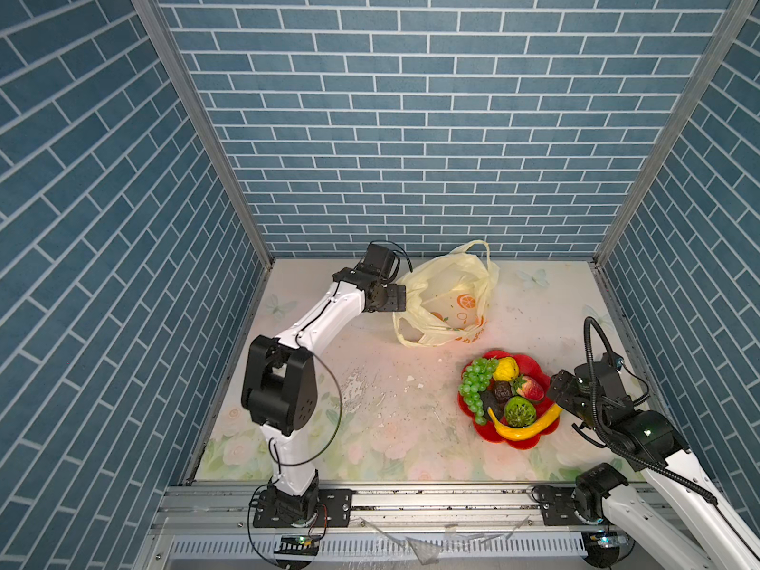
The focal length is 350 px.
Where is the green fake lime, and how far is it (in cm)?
(520, 411), 82.1 cm
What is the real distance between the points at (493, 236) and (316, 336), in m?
0.821
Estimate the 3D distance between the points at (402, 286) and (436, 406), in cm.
32.3
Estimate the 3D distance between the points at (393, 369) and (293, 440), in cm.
45.5
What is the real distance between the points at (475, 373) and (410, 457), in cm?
25.0
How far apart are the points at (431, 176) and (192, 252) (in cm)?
66.0
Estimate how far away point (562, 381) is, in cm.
71.1
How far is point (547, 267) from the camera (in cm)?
123.7
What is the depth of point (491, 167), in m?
0.995
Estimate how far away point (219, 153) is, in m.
0.941
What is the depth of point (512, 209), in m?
1.115
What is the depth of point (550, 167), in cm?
99.5
